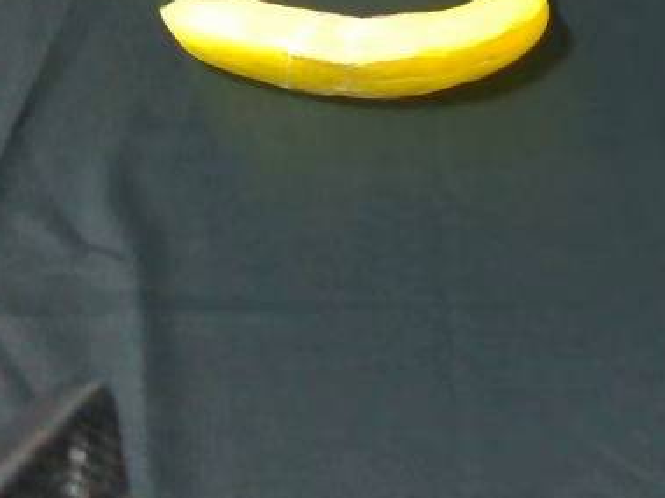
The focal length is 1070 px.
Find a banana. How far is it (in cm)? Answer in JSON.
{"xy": [416, 53], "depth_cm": 48.1}
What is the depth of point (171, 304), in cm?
43.2
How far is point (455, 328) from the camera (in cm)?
42.2
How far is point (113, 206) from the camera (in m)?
0.466
